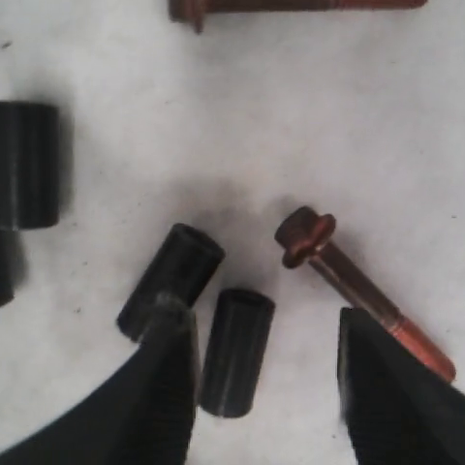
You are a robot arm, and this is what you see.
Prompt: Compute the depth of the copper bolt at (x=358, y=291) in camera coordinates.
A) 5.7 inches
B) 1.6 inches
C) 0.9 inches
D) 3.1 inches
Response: A

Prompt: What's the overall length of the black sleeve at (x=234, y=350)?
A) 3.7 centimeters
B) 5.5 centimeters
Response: A

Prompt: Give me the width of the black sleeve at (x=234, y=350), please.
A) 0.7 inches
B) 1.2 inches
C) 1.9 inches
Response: A

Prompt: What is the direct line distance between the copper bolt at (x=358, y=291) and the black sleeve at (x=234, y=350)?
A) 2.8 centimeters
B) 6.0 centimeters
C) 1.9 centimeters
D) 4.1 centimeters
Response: D

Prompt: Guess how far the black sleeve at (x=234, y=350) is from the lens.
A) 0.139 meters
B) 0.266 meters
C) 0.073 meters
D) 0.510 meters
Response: A

